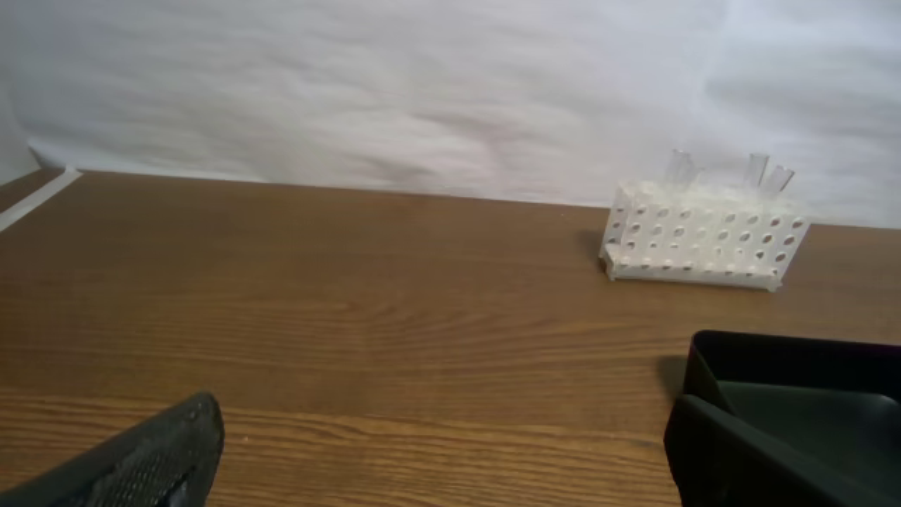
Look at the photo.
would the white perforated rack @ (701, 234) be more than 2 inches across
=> yes
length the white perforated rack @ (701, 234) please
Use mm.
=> 188 millimeters
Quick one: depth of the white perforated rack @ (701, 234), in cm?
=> 45.1 centimeters
